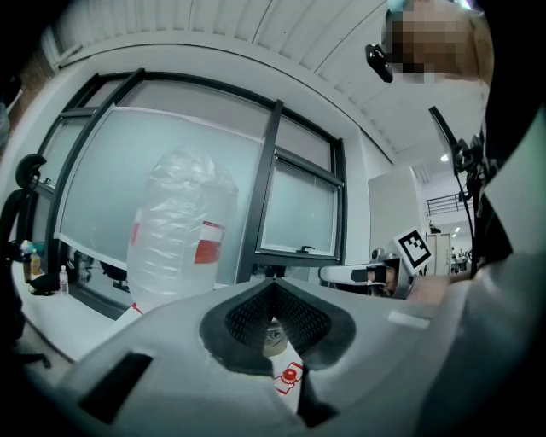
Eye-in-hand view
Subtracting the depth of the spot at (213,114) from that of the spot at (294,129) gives 0.389 m.
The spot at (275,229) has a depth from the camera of 1.006 m.
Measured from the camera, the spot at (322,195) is 1.286 m away.
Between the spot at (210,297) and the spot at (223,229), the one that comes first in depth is the spot at (210,297).
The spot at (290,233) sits 1.057 m from the camera.
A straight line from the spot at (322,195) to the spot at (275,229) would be 0.659 m long.
